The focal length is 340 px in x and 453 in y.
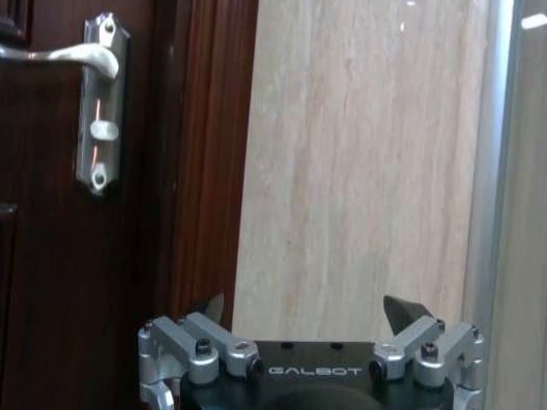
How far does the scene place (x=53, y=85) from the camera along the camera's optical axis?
362 millimetres

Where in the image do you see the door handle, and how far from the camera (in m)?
(91, 96), 0.370 m

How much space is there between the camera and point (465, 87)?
1.961 feet

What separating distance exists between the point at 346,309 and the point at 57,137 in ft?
1.26

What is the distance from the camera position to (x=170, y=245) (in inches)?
13.00

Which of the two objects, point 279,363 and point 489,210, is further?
point 489,210

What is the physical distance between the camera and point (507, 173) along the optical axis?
62.2cm

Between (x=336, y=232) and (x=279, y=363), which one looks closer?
(x=279, y=363)

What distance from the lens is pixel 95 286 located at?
15.55 inches

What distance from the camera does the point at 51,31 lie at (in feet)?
1.18

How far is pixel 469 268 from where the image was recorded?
2.071 feet

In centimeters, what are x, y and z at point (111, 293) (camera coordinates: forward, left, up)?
(40.2, 18.8, -7.7)

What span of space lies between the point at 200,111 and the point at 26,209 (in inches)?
7.94

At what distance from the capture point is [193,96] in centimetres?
32.5

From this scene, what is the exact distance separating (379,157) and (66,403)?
453 mm

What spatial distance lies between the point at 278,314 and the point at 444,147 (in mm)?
377

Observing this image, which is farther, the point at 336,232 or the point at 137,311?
the point at 336,232

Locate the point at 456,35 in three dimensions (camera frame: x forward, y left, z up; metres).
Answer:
(0.574, -0.321, 0.223)
